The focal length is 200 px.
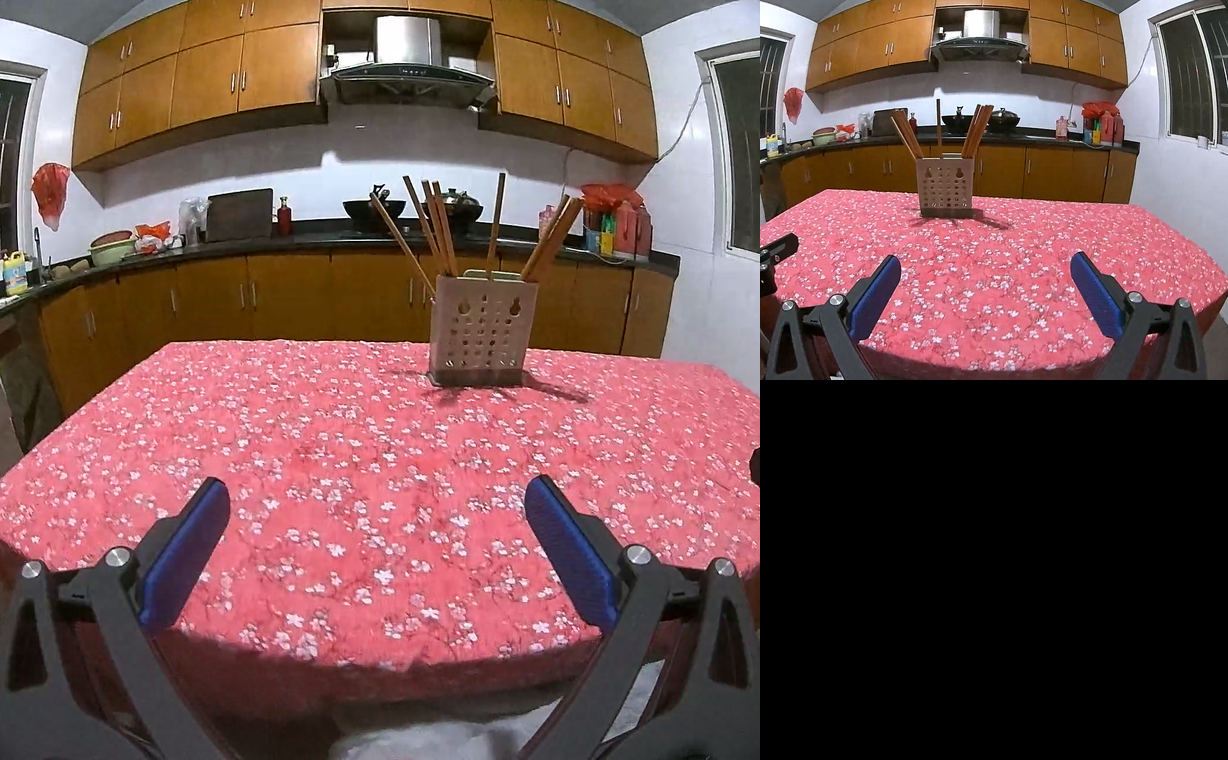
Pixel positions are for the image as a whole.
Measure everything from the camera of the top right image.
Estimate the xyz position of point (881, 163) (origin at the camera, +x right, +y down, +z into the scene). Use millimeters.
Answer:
(-934, -226, 1511)

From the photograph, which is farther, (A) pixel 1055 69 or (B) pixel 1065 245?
(A) pixel 1055 69

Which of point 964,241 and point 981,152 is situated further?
point 981,152

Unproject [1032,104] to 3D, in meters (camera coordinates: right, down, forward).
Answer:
(0.410, -0.894, 1.989)

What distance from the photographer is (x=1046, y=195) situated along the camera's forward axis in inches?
66.46

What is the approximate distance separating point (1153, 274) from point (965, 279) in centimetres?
33.3

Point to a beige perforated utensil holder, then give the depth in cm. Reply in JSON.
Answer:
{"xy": [945, 188], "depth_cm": 45.0}

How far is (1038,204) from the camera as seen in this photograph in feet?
1.93

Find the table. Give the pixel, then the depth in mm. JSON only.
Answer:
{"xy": [1020, 245], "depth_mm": 367}

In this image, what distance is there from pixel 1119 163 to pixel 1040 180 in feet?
2.63

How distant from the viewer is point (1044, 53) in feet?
4.98

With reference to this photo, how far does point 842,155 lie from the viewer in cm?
145.4

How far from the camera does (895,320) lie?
184mm

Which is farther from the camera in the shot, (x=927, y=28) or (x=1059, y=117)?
(x=1059, y=117)

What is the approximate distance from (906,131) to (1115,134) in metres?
2.04

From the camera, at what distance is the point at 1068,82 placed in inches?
75.99

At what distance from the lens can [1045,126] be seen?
6.750 feet

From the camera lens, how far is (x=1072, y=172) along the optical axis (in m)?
1.64

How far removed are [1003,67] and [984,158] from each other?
1093 mm
